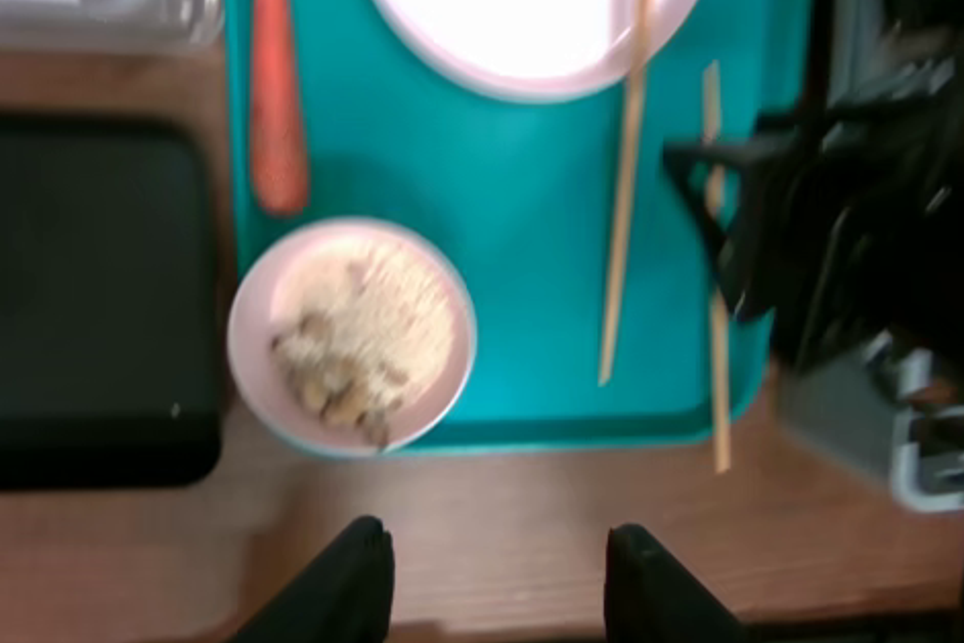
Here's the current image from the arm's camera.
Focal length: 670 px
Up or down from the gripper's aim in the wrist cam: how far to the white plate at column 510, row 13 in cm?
6.2 centimetres up
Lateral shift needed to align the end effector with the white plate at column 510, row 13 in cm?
0.5 centimetres to the right
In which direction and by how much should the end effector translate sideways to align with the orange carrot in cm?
10.8 centimetres to the left
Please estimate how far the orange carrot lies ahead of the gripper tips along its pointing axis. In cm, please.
25.3 centimetres
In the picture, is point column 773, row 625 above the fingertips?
no
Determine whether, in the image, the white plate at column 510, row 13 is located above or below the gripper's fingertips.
above
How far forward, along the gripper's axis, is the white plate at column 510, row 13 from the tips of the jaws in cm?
31.1 centimetres
